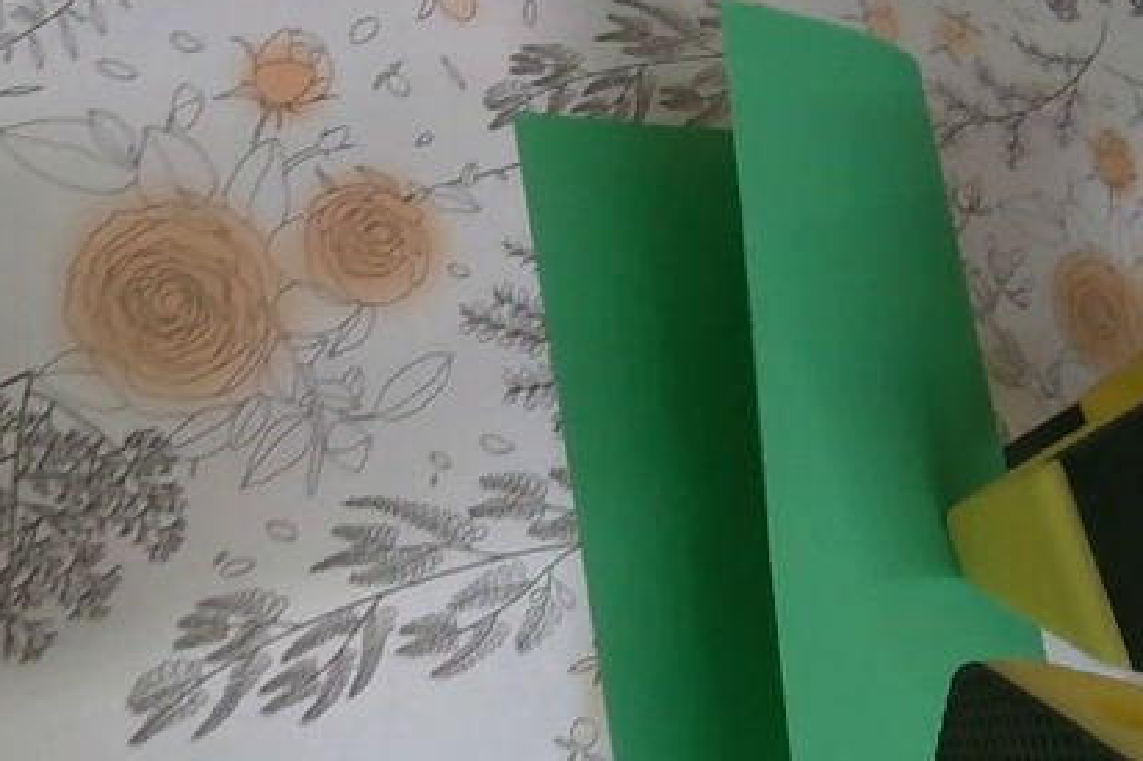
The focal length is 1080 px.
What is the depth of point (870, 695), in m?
0.20
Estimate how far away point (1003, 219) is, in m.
0.30
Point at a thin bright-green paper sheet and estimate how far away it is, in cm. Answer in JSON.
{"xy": [773, 374], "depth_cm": 20.6}
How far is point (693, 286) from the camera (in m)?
0.25
